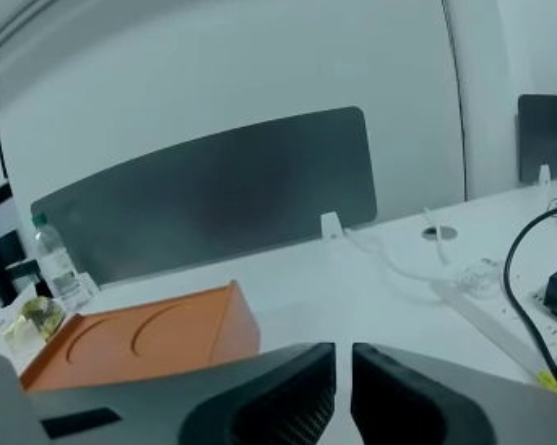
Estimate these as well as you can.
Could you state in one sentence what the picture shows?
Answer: The picture shows a gripper's view of a white desk holding an orange box, a plastic bottle and several cables, with dark panels behind them.
i need the depth for point x=364, y=273
Answer in a sentence.
Answer: The depth is 360 mm.
Point x=434, y=60 — depth? Answer in a sentence.
Answer: The depth is 602 mm.
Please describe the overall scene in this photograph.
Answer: The photograph shows a white desk against a pale wall, with dark divider panels standing along its back. An orange box and a clear plastic bottle with a green cap are on the left, while cables lie across the right side. The dark fingers of a gripper are visible at the bottom edge.
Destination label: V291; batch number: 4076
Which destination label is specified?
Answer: The specified destination label is V291.
Work out whether the orange box near x=138, y=338 or the dark partition near x=211, y=198 is the more distant one. Answer in a sentence.
Answer: The dark partition is further away.
